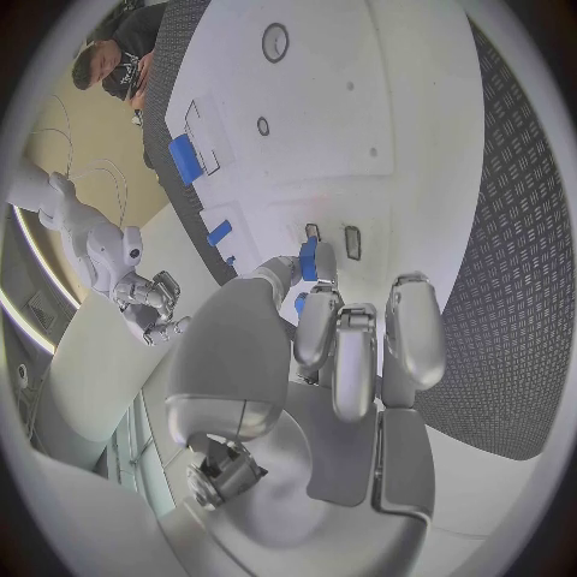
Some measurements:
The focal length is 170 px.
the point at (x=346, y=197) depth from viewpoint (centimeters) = 9.9
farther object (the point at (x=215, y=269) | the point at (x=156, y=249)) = point at (x=156, y=249)
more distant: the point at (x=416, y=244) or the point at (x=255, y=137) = point at (x=255, y=137)
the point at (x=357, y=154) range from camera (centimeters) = 7.4
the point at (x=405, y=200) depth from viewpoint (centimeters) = 7.5
